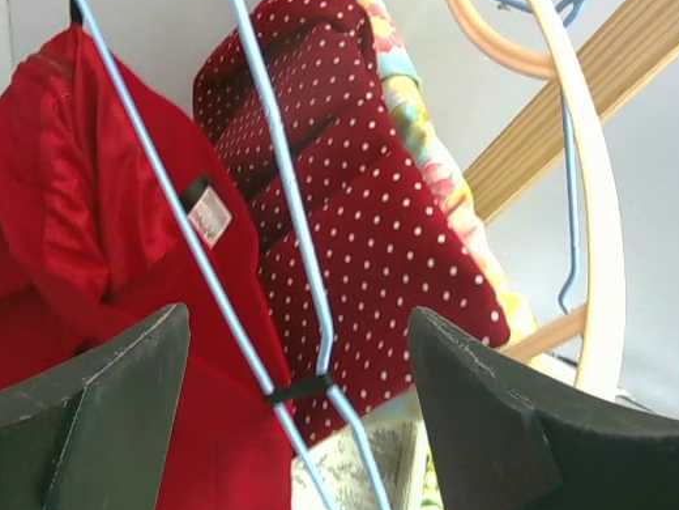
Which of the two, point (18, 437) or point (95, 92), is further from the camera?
point (95, 92)

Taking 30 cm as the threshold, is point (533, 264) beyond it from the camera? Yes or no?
Yes.

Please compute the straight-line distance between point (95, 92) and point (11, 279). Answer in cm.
20.2

